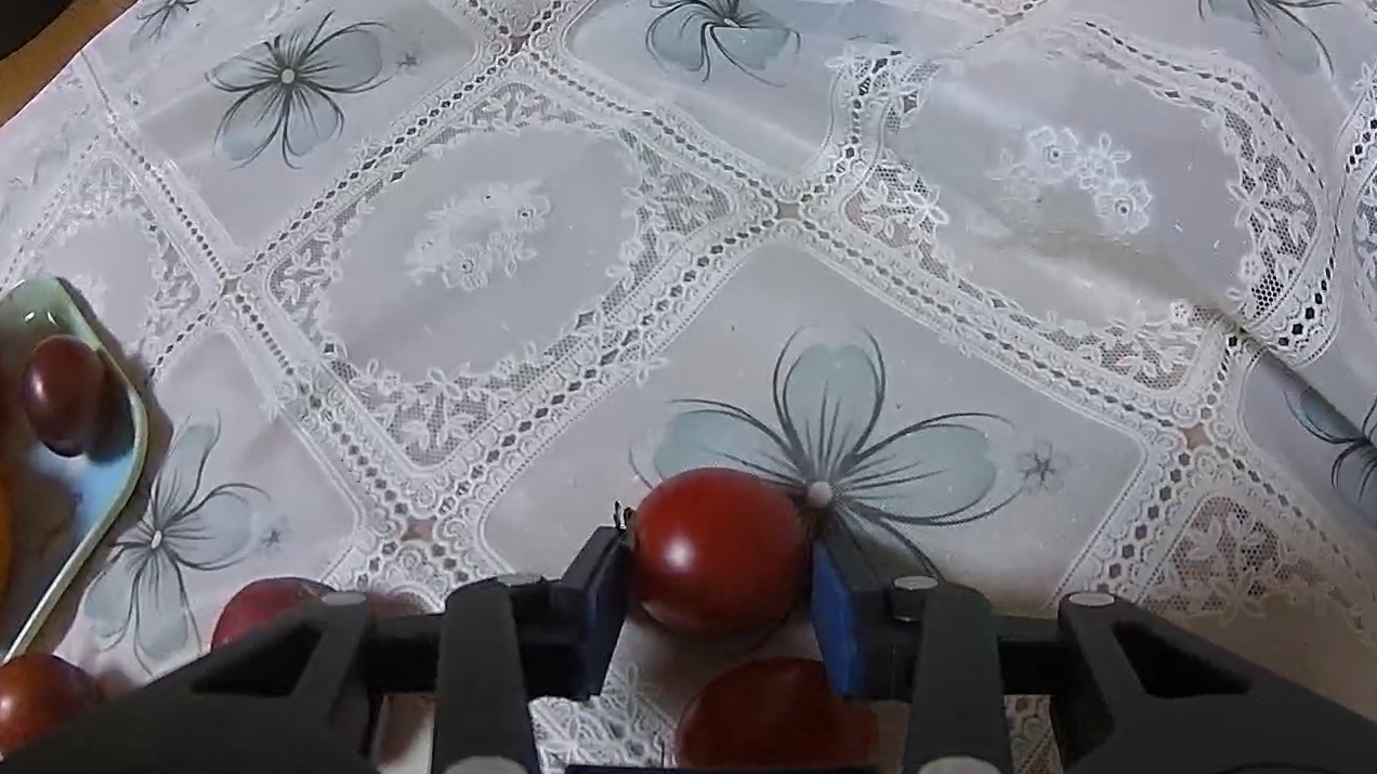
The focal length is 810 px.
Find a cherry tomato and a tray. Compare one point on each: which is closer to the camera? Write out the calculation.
Cherry tomato: at (719, 550), depth ≈ 12.8 cm
Tray: at (102, 485), depth ≈ 19.8 cm
Comparison: 12.8 < 19.8
Closer to the camera: cherry tomato
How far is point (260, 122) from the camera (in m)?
0.261
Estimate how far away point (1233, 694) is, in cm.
6.4
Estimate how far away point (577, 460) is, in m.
0.183
